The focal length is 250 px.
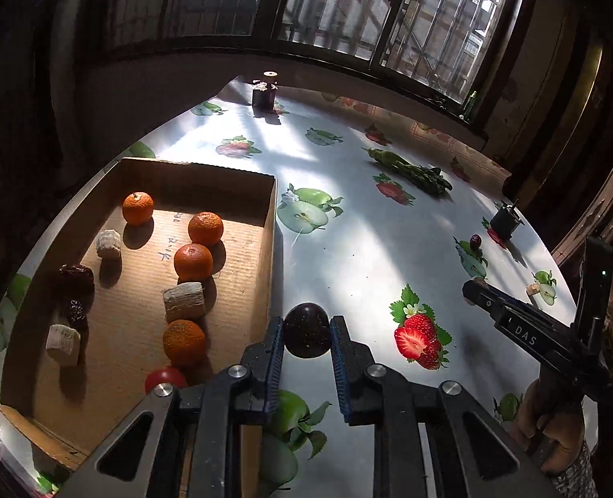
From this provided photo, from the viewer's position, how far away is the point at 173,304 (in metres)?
0.15

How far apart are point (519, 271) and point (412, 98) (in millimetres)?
1063

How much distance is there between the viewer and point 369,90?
1.03m

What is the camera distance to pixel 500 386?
0.604 feet

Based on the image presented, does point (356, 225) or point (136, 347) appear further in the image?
point (356, 225)

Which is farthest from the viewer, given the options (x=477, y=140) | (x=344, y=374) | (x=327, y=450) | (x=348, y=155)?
(x=477, y=140)

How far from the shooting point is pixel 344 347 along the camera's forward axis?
3.62 inches

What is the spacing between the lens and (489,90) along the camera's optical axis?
86.9 cm

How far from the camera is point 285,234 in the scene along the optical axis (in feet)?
0.86

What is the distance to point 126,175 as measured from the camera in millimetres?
234

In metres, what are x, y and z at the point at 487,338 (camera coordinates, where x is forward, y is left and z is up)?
(0.227, -0.221, -0.107)

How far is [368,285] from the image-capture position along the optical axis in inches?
9.50

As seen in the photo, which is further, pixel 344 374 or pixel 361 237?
pixel 361 237

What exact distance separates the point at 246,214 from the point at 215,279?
0.09 m

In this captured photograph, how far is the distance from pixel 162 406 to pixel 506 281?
1.521 ft

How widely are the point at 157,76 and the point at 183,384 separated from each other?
1576 millimetres

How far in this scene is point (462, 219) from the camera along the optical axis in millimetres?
402

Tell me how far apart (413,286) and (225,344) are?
20.1 cm

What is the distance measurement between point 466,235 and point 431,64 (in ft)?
4.03

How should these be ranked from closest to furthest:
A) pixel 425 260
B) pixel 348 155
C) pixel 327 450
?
pixel 327 450 < pixel 425 260 < pixel 348 155

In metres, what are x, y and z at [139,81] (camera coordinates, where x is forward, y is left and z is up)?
(0.965, 0.989, 1.013)

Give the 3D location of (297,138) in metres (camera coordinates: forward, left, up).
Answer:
(0.440, 0.018, 0.211)

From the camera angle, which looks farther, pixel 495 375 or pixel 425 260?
pixel 425 260
